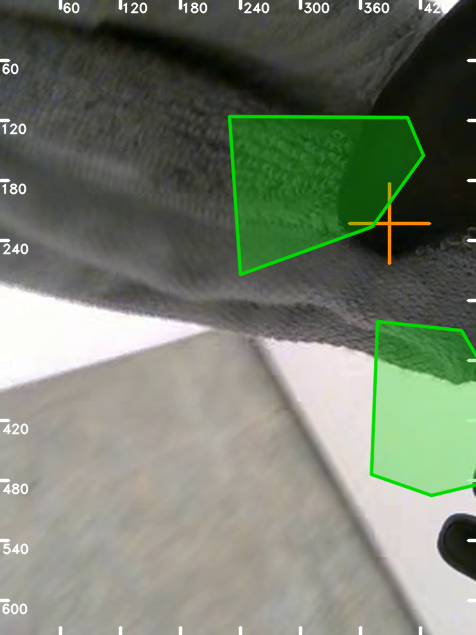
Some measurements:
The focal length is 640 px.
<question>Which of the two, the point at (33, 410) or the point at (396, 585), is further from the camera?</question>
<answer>The point at (396, 585).</answer>
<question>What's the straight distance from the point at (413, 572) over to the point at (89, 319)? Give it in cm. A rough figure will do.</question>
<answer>50cm.</answer>
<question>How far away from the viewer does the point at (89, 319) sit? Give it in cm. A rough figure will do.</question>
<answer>59cm.</answer>
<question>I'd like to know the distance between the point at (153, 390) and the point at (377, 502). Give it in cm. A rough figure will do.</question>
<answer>31cm.</answer>
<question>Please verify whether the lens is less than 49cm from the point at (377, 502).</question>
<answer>No.</answer>
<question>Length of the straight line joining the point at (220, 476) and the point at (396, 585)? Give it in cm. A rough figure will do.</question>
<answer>27cm.</answer>
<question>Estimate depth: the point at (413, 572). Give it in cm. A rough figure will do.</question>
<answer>78cm.</answer>
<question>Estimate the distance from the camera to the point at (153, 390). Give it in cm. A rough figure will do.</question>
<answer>76cm.</answer>
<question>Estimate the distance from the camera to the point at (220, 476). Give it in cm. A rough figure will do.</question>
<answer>75cm.</answer>
